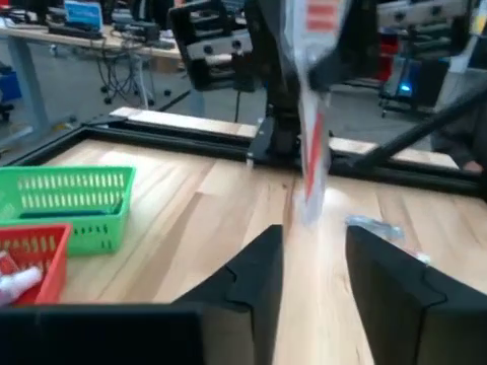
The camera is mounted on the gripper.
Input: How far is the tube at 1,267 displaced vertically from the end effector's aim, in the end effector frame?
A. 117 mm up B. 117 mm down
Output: B. 117 mm down
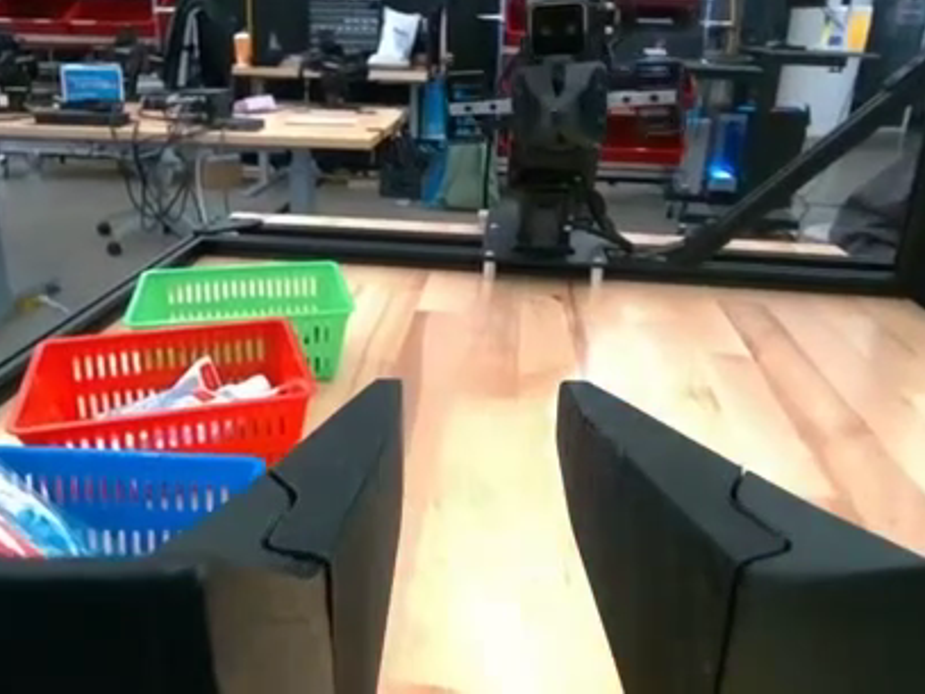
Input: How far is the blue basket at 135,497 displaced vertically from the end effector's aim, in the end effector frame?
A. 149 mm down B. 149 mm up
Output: A. 149 mm down
